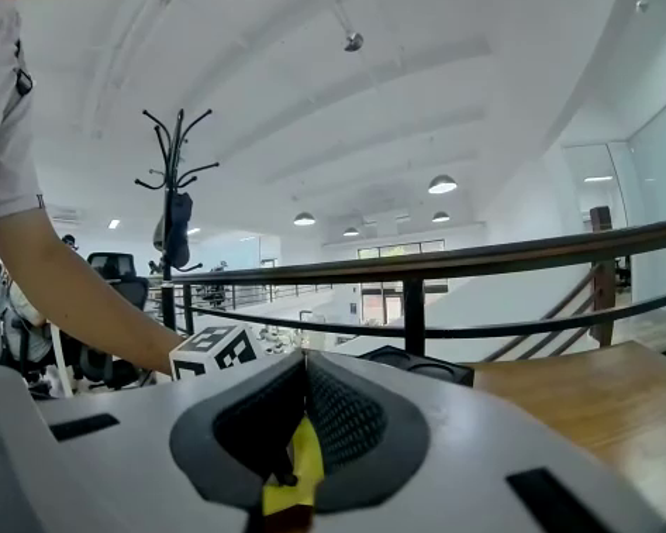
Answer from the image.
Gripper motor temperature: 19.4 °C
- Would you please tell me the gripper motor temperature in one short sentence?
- The gripper motor temperature is 19.4 °C.
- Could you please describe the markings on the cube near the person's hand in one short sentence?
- It has black and white blocky square patterns on it.
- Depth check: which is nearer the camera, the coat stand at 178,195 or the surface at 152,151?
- Between the coat stand at 178,195 and the surface at 152,151, the one closer to the camera is the coat stand at 178,195.
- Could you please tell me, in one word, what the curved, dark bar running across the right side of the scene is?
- Railing
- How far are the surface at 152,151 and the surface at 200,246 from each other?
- The distance from the surface at 152,151 to the surface at 200,246 is 4.79m.
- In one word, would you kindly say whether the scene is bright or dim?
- Bright
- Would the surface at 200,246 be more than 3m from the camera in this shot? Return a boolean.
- true
